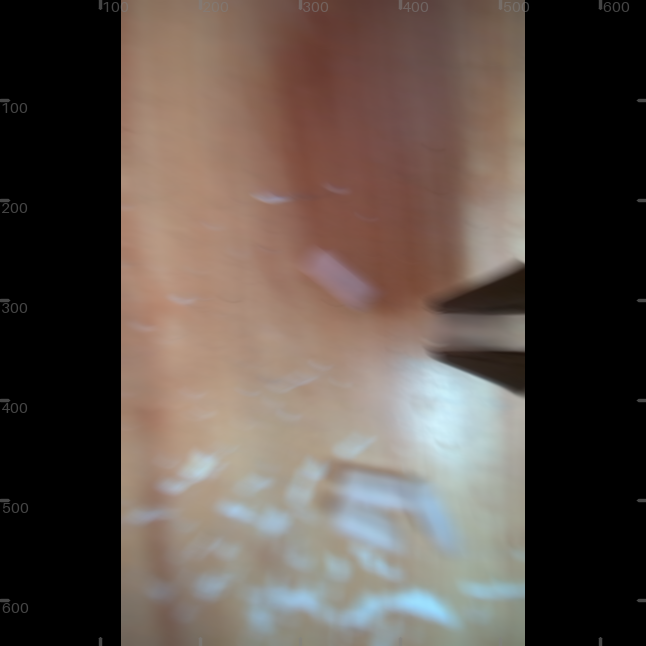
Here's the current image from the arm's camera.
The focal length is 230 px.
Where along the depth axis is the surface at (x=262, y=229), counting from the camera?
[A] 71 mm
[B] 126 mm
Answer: B
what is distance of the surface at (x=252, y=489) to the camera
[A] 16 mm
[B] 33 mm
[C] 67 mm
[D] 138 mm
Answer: D
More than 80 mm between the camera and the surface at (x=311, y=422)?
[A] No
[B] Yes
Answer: B
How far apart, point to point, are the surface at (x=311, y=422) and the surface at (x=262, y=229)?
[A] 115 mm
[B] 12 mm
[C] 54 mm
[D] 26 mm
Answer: A
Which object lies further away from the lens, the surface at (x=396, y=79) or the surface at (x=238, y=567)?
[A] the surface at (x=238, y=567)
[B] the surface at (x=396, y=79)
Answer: A
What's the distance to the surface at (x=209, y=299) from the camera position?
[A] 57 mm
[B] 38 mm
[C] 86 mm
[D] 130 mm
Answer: D
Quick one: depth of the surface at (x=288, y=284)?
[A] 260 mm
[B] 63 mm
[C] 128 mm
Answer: C
